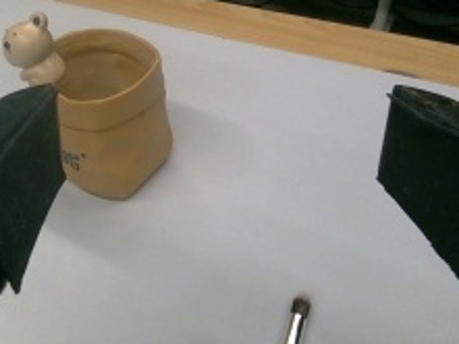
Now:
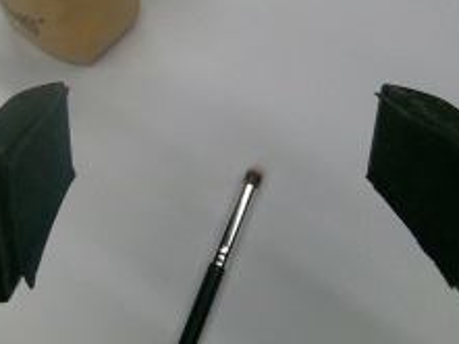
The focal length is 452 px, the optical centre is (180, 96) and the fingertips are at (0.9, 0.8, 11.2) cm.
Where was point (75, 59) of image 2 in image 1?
[113, 193]
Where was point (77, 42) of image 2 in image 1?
[116, 175]
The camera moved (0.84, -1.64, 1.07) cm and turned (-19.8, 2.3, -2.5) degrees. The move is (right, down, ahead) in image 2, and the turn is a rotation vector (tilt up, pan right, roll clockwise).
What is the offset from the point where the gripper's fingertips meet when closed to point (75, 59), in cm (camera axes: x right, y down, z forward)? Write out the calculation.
Same point in image 1: (113, 193)
Lens distortion: small
With the camera's turn undone = (113, 193) rotated by (19.8, -2.3, 2.5) degrees = (94, 32)
Parallax in y = 32 - 59 = -27 px
Pixels from centre = 32 - 96 = -64 px
Depth = (focal length · move down - pixels from centre · move ahead) / parallax = (452 · (-1.64) - (-64) · 1.07) / (-27) = (-741.28 - (-68.48)) / (-27) = -672.8 / (-27) = 24.9 cm
Right of the camera = (x - centre x) · depth / focal length = (75 - 180) · 24.9 / 452 = -5.8 cm
Down from the camera = (y - centre y) · depth / focal length = (59 - 96) · 24.9 / 452 = -2.0 cm
From the fingertips = (right, down, depth) - fingertips = (-5.8, -2.0, 24.9) - (0.9, 0.8, 11.2) = (-6.7, -2.8, 13.7) cm
Between the fingers? no
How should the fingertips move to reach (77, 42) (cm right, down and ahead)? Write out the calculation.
Same point in image 1: (116, 175)
Lens distortion: small
With the camera's turn undone = (116, 175) rotated by (19.8, -2.3, 2.5) degrees = (97, 14)
Parallax in y = 14 - 42 = -28 px
Pixels from centre = 14 - 96 = -82 px
Depth = (focal length · move down - pixels from centre · move ahead) / parallax = (452 · (-1.64) - (-82) · 1.07) / (-28) = (-741.28 - (-87.74)) / (-28) = -653.54 / (-28) = 23.3 cm
Right of the camera = (x - centre x) · depth / focal length = (77 - 180) · 23.3 / 452 = -5.3 cm
Down from the camera = (y - centre y) · depth / focal length = (42 - 96) · 23.3 / 452 = -2.8 cm
From the fingertips = (right, down, depth) - fingertips = (-5.3, -2.8, 23.3) - (0.9, 0.8, 11.2) = (-6.2, -3.6, 12.1) cm
Between the fingers? no
